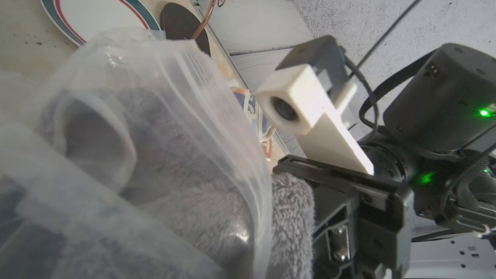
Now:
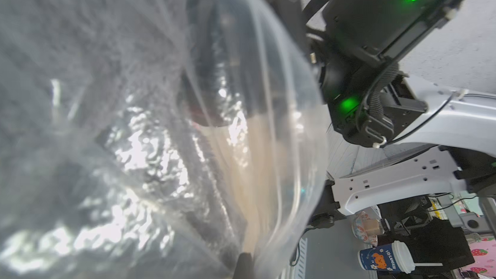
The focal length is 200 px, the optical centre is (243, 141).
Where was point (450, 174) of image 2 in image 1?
[491, 267]
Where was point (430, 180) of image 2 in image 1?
[469, 268]
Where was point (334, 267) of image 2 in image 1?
out of view
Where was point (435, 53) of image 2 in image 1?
hidden
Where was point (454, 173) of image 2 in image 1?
out of view
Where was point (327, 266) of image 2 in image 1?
out of view
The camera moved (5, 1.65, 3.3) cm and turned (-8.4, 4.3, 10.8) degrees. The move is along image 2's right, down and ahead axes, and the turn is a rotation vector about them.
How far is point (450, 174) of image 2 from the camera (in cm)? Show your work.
In image 1: (491, 267)
Lens distortion: small, but non-square pixels can throw off triangulation
Estimated depth ≈ 30.7 cm
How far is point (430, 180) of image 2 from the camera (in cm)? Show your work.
In image 1: (469, 268)
Lens distortion: small, but non-square pixels can throw off triangulation
Estimated depth ≈ 32.3 cm
